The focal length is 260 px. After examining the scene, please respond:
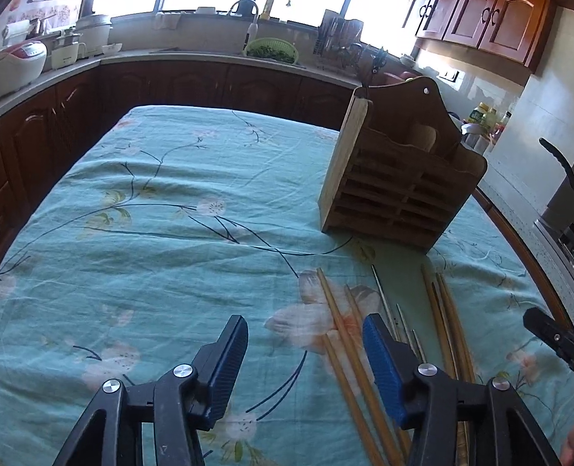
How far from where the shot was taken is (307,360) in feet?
0.544

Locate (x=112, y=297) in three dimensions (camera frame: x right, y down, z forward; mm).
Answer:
(-132, 45, 161)

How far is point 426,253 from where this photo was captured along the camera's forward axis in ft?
0.959

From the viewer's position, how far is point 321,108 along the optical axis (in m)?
1.192

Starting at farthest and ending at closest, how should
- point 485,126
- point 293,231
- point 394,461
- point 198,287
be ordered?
1. point 485,126
2. point 293,231
3. point 198,287
4. point 394,461

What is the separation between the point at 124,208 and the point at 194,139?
0.586ft

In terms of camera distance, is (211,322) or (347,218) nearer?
(211,322)

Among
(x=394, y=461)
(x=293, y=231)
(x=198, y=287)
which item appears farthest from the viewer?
(x=293, y=231)

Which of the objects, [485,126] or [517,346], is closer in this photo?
[517,346]

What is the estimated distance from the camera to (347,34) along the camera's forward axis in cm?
126.4

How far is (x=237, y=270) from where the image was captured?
211 mm

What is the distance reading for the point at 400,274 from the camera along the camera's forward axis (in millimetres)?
254

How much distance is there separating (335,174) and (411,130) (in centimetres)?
9.8

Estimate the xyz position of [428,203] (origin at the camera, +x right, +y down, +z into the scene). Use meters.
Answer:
(0.143, -0.032, 0.240)

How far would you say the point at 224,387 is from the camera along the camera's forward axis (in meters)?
0.078

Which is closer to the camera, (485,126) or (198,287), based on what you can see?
(198,287)

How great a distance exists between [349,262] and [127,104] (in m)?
1.403

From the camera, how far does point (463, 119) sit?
1.117 metres

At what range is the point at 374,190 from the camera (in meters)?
0.241

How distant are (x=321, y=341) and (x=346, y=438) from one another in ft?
0.245

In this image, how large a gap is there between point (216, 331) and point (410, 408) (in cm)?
13.9

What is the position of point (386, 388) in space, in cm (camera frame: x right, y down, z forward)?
(3.5, 5.5, 7.7)

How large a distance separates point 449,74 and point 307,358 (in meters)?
1.910
